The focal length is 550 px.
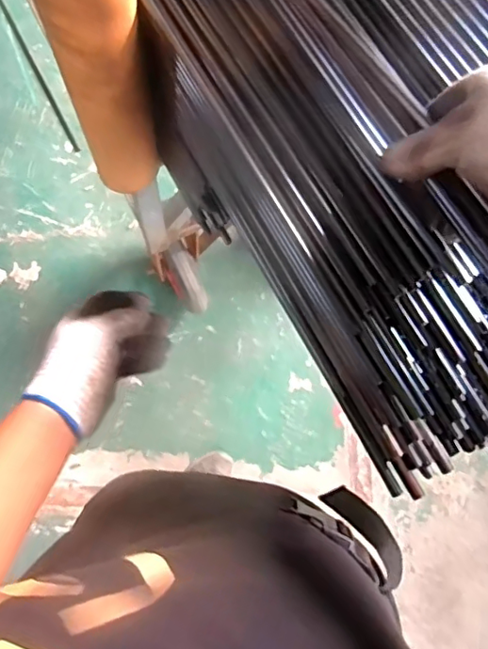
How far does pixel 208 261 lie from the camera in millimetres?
1557

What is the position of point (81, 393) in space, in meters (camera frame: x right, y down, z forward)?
(-0.141, 0.057, 0.477)

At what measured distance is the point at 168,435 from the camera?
1.574 metres

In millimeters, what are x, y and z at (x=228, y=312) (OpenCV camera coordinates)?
(-46, -40, 1530)

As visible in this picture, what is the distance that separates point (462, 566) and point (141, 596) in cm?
140.8

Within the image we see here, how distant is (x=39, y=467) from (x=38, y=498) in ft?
0.081

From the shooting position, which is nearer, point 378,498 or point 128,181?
point 128,181

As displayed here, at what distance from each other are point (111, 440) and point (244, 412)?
35.8 cm

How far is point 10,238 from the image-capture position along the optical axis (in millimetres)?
1539

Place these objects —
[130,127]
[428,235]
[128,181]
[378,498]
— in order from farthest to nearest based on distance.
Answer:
[378,498]
[128,181]
[130,127]
[428,235]

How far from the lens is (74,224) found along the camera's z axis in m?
1.555

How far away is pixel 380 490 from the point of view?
58.00 inches

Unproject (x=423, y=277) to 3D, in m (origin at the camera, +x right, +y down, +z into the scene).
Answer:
(0.134, -0.038, 0.424)

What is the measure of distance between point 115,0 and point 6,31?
157.6 cm

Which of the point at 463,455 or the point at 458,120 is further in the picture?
the point at 463,455

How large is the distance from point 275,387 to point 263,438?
0.428 ft

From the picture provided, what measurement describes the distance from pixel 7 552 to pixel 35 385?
128mm

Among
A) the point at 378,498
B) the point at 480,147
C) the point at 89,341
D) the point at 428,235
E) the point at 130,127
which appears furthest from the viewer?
the point at 378,498

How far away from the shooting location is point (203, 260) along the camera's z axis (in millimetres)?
1567

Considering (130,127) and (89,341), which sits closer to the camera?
(89,341)

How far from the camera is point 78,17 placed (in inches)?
16.23

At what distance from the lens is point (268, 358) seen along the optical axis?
1472mm

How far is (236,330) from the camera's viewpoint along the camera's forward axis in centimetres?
151.2
